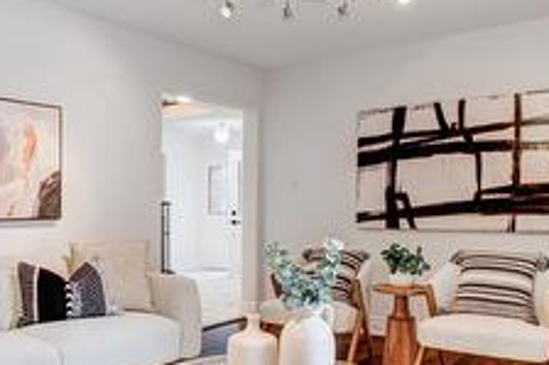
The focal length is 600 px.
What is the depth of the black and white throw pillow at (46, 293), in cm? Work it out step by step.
Opposite edges: (25, 262), (25, 325)
Physical size: about 36.3 cm
Apparent size = 325 - 262 = 63 px
Distance = focal length * physical size / apparent size = 600 * 36.3 / 63 = 345.7 cm
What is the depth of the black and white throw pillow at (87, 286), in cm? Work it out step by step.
Opposite edges: (89, 261), (89, 317)
Physical size: about 33.6 cm
Apparent size = 317 - 261 = 56 px
Distance = focal length * physical size / apparent size = 600 * 33.6 / 56 = 360.0 cm
